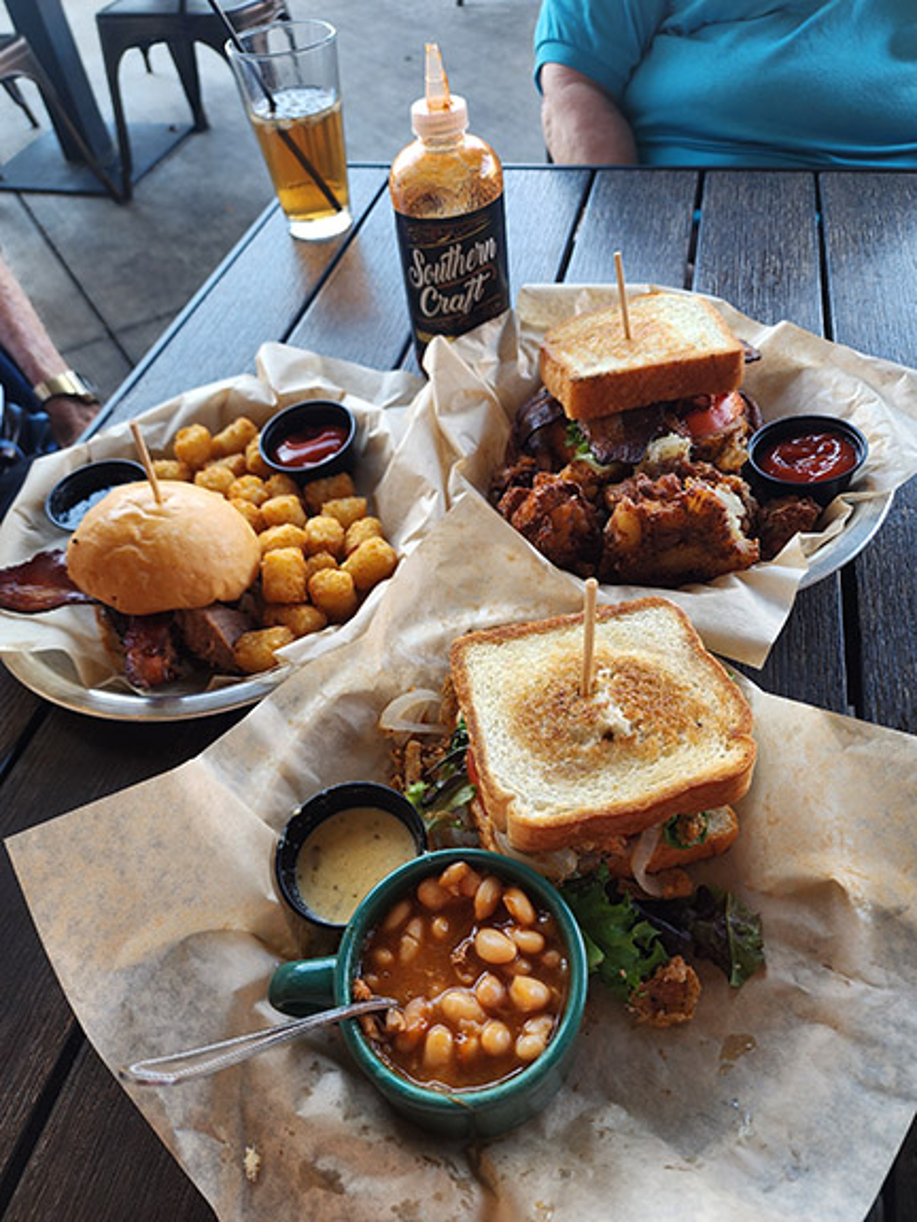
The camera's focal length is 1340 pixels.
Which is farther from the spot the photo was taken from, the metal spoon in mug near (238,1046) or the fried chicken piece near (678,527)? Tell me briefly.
The fried chicken piece is the more distant one.
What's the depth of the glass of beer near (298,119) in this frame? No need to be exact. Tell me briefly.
34 inches from the camera.
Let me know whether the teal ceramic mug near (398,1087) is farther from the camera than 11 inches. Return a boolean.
True
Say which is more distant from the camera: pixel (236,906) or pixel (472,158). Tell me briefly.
That's pixel (472,158).
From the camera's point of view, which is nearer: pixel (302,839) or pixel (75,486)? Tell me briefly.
The nearer one is pixel (302,839).
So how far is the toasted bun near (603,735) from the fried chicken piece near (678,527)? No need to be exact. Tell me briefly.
5 inches or so.
